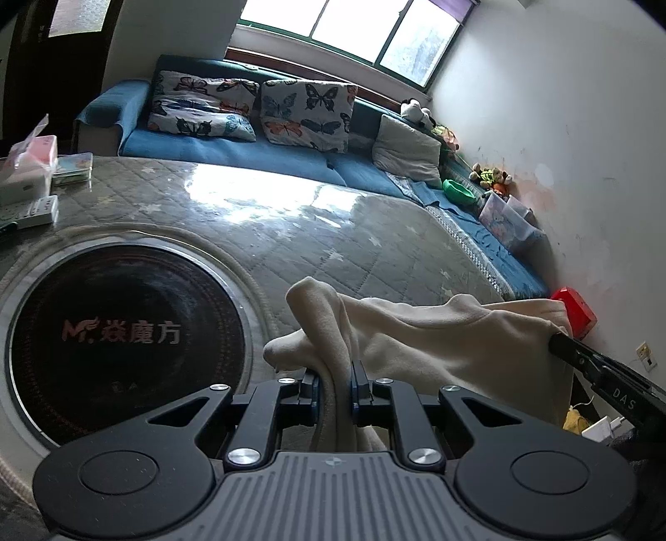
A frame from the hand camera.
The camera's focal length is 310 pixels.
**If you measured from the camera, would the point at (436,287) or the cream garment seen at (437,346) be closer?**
the cream garment seen at (437,346)

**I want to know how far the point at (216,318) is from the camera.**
27.2 centimetres

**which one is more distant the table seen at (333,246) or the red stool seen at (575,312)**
the red stool

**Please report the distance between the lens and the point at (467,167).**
215.7 centimetres

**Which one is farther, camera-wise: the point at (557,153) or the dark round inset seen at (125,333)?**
the point at (557,153)

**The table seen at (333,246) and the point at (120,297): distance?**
28.3 centimetres

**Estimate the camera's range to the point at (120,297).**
23.9 centimetres

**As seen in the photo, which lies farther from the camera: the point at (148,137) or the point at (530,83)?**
the point at (530,83)

